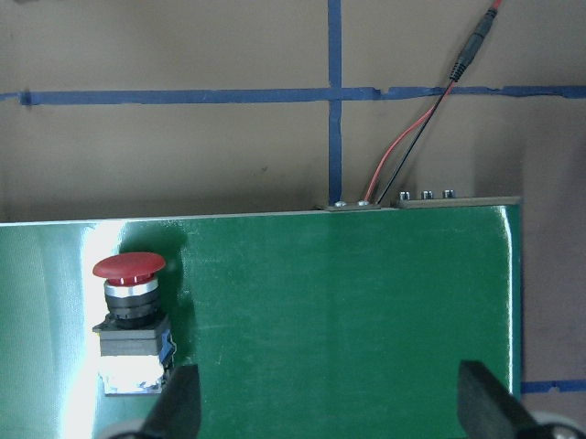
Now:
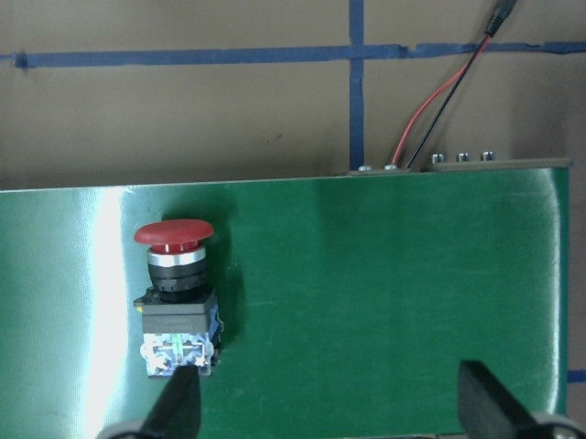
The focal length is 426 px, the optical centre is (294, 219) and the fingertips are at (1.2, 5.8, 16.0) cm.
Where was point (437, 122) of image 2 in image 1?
[407, 158]
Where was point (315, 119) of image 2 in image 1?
[297, 154]
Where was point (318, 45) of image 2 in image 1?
[300, 87]
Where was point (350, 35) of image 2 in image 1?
[329, 78]
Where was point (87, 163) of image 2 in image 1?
[85, 194]
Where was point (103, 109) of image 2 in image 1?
[102, 144]
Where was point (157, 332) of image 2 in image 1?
[112, 355]
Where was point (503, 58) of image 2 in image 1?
[466, 101]
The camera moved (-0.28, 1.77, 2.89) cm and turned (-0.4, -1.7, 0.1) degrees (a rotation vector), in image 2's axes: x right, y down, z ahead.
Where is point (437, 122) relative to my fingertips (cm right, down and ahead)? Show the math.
Match in image 1: (407, 158)
Lens distortion: small
Without the rotation = (407, 158) rotated by (0.4, 1.7, -0.1) degrees = (421, 154)
Disparity in y = 154 - 122 = 32 px
Pixels from centre = 154 - 219 = -65 px
Depth = (focal length * move down - pixels from centre * move ahead) / disparity = (426 * 1.77 - (-65) * 2.89) / 32 = (754.02 - (-187.85)) / 32 = 941.87 / 32 = 29.4 cm
Right of the camera = (x - centre x) * depth / focal length = (437 - 294) * 29.4 / 426 = 9.9 cm
Down from the camera = (y - centre y) * depth / focal length = (122 - 219) * 29.4 / 426 = -6.7 cm
Offset = (right, down, depth) - fingertips = (9.9, -6.7, 29.4) - (1.2, 5.8, 16.0) = (8.7, -12.5, 13.4) cm
Between the fingers? no
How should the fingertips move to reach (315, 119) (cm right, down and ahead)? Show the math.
Match in image 1: (297, 154)
Lens distortion: small
Without the rotation = (297, 154) rotated by (0.4, 1.7, -0.1) degrees = (310, 151)
Disparity in y = 151 - 119 = 32 px
Pixels from centre = 151 - 219 = -68 px
Depth = (focal length * move down - pixels from centre * move ahead) / disparity = (426 * 1.77 - (-68) * 2.89) / 32 = (754.02 - (-196.52)) / 32 = 950.54 / 32 = 29.7 cm
Right of the camera = (x - centre x) * depth / focal length = (315 - 294) * 29.7 / 426 = 1.5 cm
Down from the camera = (y - centre y) * depth / focal length = (119 - 219) * 29.7 / 426 = -7.0 cm
Offset = (right, down, depth) - fingertips = (1.5, -7.0, 29.7) - (1.2, 5.8, 16.0) = (0.3, -12.8, 13.7) cm
Between the fingers? no
